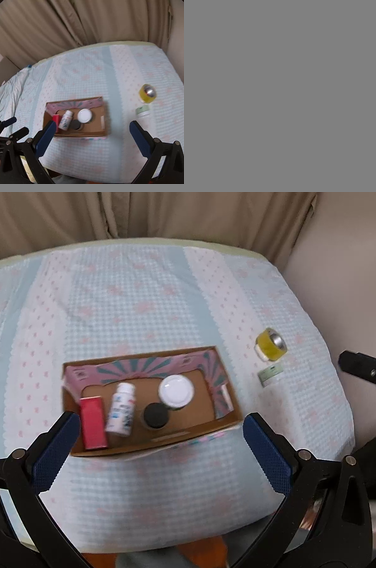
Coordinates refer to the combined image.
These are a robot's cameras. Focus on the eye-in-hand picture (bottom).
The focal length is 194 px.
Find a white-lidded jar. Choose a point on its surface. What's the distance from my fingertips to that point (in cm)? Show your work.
Where the fingertips would meet: at (161, 412), depth ≈ 13.1 cm
White-lidded jar: at (176, 390), depth ≈ 40.8 cm
Ahead = object depth - fingertip depth = 40.8 - 13.1 = 27.7 cm
Right of the fingertips ≈ 3.1 cm
Down from the fingertips ≈ 2.3 cm
Distance = √(ahead² + right² + down²) = √(27.7² + 3.1² + 2.3²) = 28.0 cm
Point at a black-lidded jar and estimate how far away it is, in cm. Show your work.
Location: (155, 415)
Opposite edges: (156, 402), (156, 429)
Size in pixels = 429 - 402 = 27 px
True size ≈ 5.6 cm
Depth = focal length × true size / size in pixels = 194 × 5.6 / 27 = 40.2 cm
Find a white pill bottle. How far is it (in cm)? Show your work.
Location: (121, 410)
Opposite edges: (110, 407), (134, 411)
Size in pixels = √((134 - 110)² + (411 - 407)²) = 24 px
True size ≈ 5.0 cm
Depth = focal length × true size / size in pixels = 194 × 5.0 / 24 = 40.4 cm
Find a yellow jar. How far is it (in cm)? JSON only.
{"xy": [271, 343], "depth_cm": 50.7}
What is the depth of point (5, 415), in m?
0.365
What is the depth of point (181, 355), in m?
0.411
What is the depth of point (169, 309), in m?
0.588
